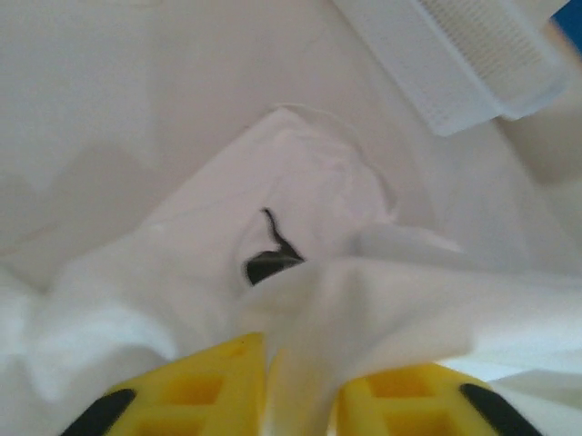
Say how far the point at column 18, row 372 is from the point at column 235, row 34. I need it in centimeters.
Around 37.2 cm.
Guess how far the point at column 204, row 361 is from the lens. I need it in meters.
Around 0.075 m.
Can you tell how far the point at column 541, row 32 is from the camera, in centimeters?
Around 54.6 cm.
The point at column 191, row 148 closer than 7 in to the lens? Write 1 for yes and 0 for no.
0
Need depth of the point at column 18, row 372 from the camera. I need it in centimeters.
Around 20.9 cm.
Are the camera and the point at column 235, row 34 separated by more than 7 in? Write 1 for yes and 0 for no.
1
